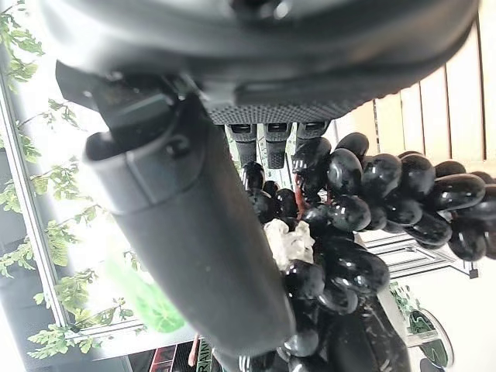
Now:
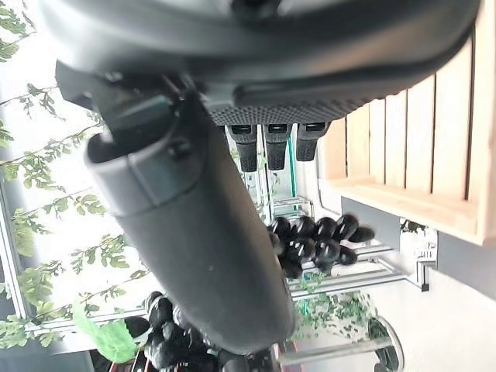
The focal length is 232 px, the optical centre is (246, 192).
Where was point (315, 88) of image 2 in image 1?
on the gripper
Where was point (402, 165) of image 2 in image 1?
[444, 135]
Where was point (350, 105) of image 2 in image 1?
on the gripper
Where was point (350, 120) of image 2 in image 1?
hidden
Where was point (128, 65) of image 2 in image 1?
on the gripper
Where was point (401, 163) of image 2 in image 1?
[442, 133]
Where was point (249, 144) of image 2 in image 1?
on the gripper
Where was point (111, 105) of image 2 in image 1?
on the gripper
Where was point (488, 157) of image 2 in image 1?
out of view
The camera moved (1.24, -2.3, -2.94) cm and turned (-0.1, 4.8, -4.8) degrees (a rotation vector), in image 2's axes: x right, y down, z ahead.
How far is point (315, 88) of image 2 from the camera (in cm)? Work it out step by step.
In image 1: it moves with the camera, so can't triangulate
Estimated depth ≈ 5.5 cm
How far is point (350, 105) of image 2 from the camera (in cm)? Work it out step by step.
In image 1: it moves with the camera, so can't triangulate
Estimated depth ≈ 6.7 cm
